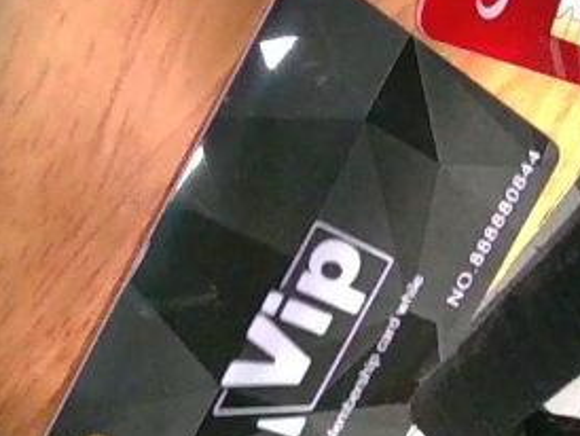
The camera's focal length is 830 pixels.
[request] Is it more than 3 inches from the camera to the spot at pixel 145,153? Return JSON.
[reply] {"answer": true}
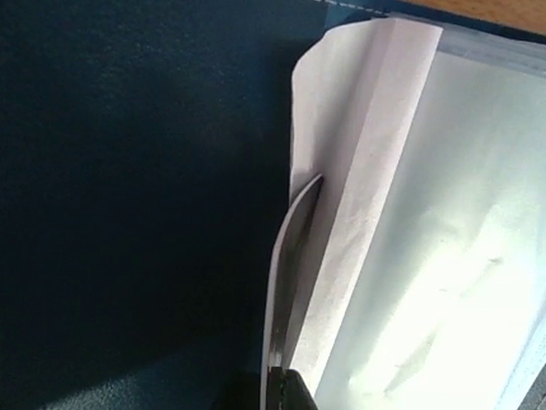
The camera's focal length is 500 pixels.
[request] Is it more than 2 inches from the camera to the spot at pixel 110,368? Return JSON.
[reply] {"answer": true}
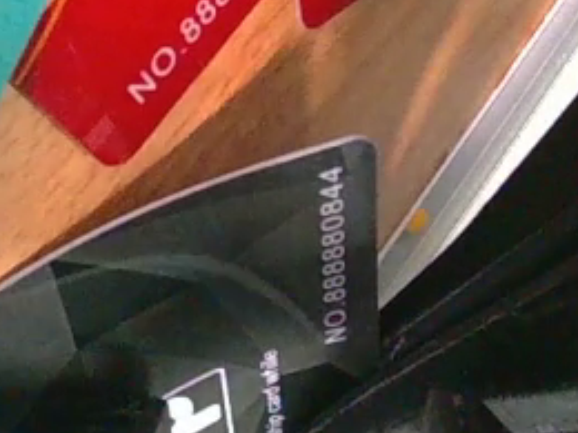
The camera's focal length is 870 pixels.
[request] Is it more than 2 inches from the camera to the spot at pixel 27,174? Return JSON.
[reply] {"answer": true}
